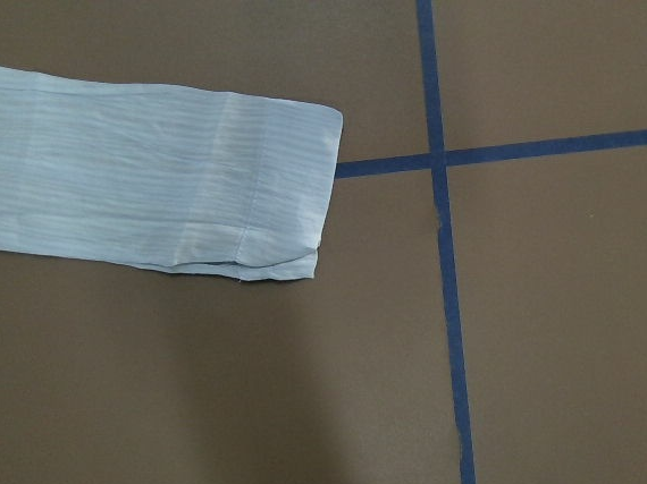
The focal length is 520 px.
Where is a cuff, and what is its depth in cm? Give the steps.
Location: (291, 179)
Edge pixels: (273, 264), (311, 104)
Apparent size = √((311 - 273)² + (264 - 104)²) = 164 px
True size ≈ 10.7 cm
Depth = focal length · true size / apparent size = 520 · 10.7 / 164 = 33.9 cm
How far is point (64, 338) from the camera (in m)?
0.355
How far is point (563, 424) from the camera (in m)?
0.353
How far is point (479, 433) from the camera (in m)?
0.353
